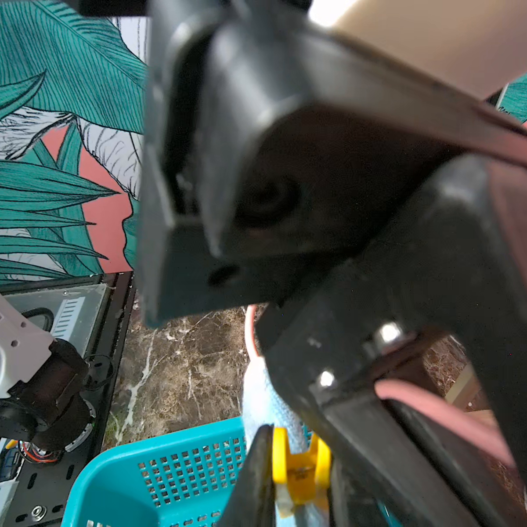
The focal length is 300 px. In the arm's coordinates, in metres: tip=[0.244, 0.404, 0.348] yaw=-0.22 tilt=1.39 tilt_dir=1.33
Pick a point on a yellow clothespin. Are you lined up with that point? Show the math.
Yellow clothespin: pixel (297, 474)
Spot straight below the gripper: (299, 439)
Offset right in the picture ≈ -0.002 m
Offset up in the picture ≈ -0.014 m
Picture right, in the arm's axes = (cos(yaw), sin(yaw)) = (cos(-0.22), sin(-0.22)) = (0.976, -0.218)
Picture up, in the arm's axes = (-sin(yaw), cos(yaw)) = (0.218, 0.976)
Move = offset right × picture right + offset up × picture up = -0.002 × (0.976, -0.218) + (-0.014) × (0.218, 0.976) = (-0.005, -0.013) m
Goal = tip + move = (0.244, 0.404) + (-0.005, -0.013) = (0.239, 0.391) m
Distance to move = √((-0.005)² + (-0.013)²) = 0.014 m
Lined up (within 0.02 m)? 0.014 < 0.02, so yes
